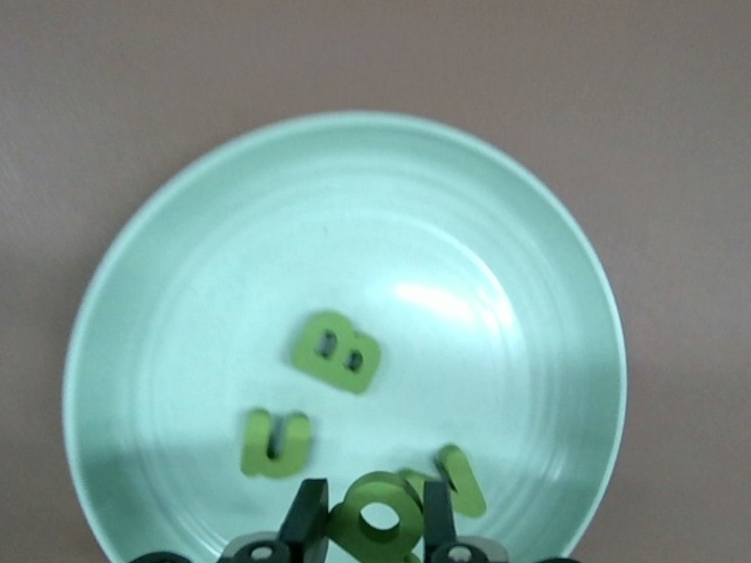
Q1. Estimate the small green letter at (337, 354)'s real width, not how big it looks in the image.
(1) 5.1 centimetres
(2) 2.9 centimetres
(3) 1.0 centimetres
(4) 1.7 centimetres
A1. 2

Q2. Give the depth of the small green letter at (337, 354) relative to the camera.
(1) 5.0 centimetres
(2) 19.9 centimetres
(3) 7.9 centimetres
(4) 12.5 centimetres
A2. 2

